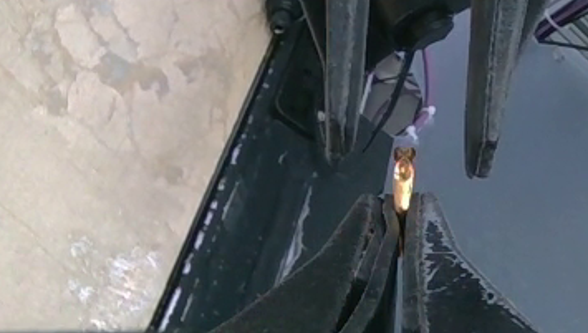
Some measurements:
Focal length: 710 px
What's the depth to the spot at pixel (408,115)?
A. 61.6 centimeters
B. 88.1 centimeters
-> A
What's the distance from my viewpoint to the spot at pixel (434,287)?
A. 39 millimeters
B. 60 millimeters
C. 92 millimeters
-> C
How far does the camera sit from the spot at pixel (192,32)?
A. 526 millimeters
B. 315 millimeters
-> A
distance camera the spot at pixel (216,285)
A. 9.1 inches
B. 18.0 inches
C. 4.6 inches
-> B
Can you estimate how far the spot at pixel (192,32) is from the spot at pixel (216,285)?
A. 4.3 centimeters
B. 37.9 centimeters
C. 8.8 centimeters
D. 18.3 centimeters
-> D
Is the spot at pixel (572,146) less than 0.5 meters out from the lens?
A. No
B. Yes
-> A
